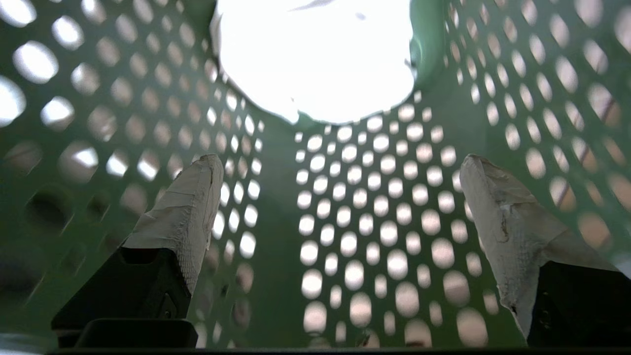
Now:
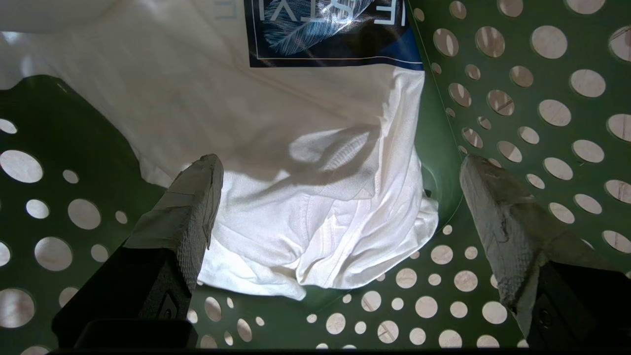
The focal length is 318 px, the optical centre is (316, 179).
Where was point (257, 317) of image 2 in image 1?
[258, 123]
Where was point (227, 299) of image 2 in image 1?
[239, 100]
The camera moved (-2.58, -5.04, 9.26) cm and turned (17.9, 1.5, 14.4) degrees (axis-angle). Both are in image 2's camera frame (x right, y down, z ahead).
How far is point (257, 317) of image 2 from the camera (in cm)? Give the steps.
In image 1: (258, 123)
Lens distortion: small
Corrected for the turn = (258, 123) rotated by (-17.9, -1.5, -14.4) degrees = (250, 240)
Shift in y = 240 - 317 = -77 px
Pixels from centre = 240 - 179 = 61 px
Depth = (focal length * move down - pixels from centre * move ahead) / shift = (318 * (-5.04) - 61 * 9.26) / (-77) = (-1602.72 - 564.86) / (-77) = -2167.58 / (-77) = 28.2 cm
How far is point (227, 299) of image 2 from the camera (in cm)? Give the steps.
In image 1: (239, 100)
Lens distortion: small
Corrected for the turn = (239, 100) rotated by (-17.9, -1.5, -14.4) degrees = (227, 222)
Shift in y = 222 - 299 = -77 px
Pixels from centre = 222 - 179 = 43 px
Depth = (focal length * move down - pixels from centre * move ahead) / shift = (318 * (-5.04) - 43 * 9.26) / (-77) = (-1602.72 - 398.18) / (-77) = -2000.9 / (-77) = 26.0 cm
